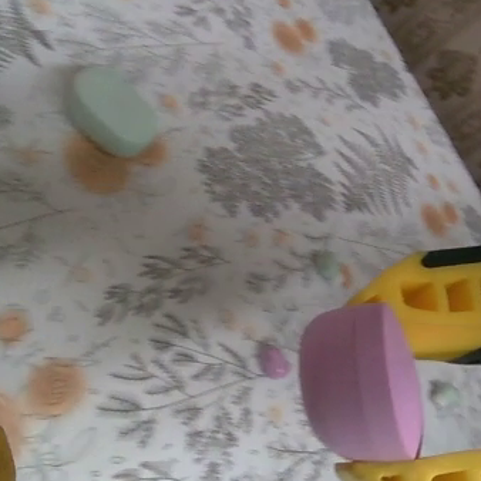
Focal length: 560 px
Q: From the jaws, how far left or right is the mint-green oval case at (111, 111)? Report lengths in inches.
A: Left 3.7 in
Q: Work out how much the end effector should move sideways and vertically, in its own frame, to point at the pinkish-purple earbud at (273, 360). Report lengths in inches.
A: Right 0.2 in; down 6.1 in
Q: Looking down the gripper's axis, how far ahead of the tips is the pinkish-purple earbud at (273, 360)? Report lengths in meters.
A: 0.224 m
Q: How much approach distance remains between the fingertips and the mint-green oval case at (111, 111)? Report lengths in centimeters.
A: 27.3 cm
